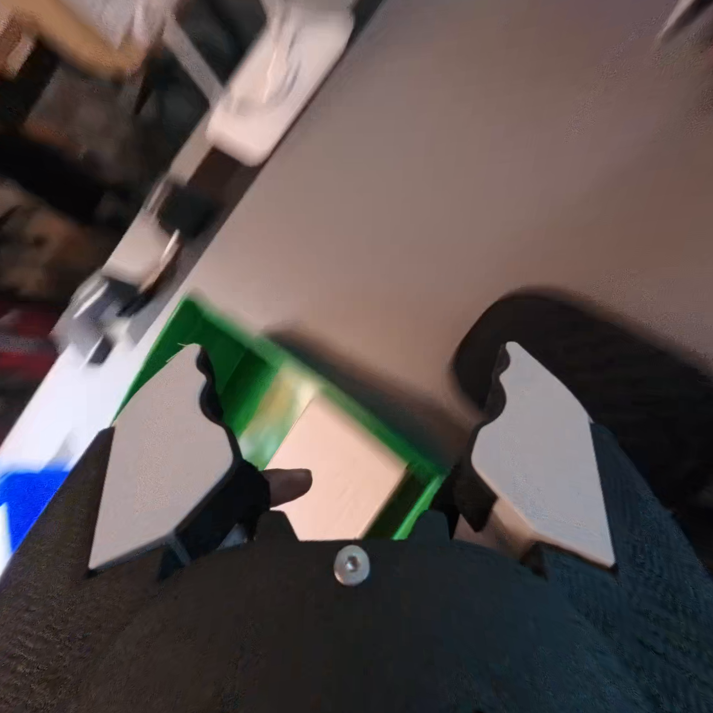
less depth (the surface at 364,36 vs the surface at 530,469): the surface at 530,469
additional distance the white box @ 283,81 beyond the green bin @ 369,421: 7.2 inches
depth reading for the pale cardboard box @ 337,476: 10.1 inches
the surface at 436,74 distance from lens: 14.2 inches
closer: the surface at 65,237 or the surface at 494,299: the surface at 494,299
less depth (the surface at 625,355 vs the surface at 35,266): the surface at 625,355
